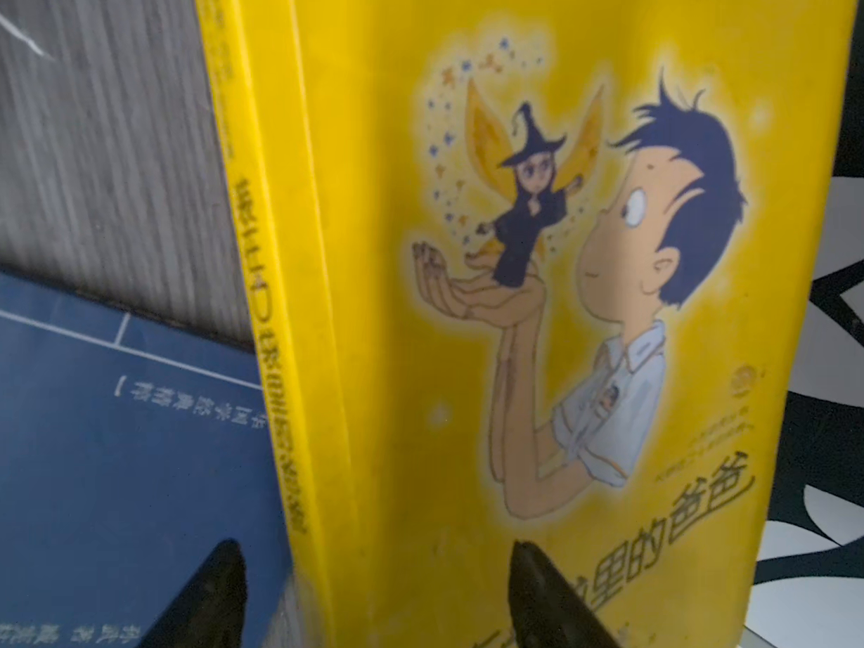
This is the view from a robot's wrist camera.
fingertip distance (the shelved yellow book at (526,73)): 3.7 in
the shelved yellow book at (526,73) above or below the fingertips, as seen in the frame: above
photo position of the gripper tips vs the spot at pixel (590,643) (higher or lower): higher
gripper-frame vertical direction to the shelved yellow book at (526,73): up
